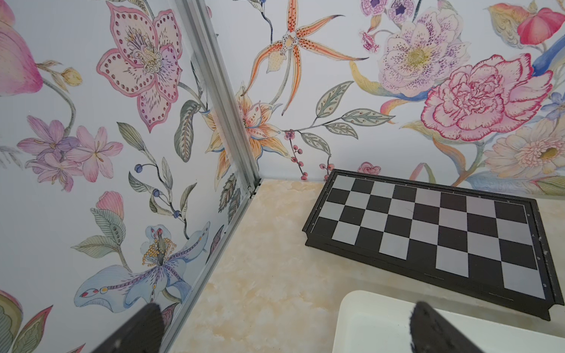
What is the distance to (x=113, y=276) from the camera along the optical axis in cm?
34.3

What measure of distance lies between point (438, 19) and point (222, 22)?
13.27 inches

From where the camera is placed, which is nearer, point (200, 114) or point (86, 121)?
point (86, 121)

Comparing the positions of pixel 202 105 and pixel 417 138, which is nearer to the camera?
pixel 417 138

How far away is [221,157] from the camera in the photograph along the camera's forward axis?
0.545 meters

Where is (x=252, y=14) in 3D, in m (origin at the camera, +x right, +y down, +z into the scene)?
(-0.048, -0.249, 0.416)

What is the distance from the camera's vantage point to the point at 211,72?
470 millimetres

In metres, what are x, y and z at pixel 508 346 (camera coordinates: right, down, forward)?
(0.251, 0.177, 0.277)

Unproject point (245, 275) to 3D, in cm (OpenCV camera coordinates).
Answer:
(-6.1, 15.2, 42.1)

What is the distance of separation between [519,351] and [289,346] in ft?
0.849

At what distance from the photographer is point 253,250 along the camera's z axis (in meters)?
0.456

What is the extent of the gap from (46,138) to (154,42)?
0.634 ft

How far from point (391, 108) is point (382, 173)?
0.136m

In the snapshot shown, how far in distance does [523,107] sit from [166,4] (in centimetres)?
56.0

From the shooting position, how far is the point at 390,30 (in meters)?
0.366

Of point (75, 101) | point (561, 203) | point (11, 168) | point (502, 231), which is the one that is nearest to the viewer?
point (11, 168)

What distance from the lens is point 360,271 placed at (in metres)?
0.384

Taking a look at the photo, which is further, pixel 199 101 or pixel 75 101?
pixel 199 101

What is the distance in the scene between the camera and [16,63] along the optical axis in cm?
24.3

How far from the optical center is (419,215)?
0.390 metres

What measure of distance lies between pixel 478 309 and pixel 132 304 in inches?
18.37

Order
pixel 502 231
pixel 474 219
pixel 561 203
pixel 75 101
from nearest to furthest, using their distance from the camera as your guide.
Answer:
pixel 75 101 < pixel 502 231 < pixel 474 219 < pixel 561 203

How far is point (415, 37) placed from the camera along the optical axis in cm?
36.1
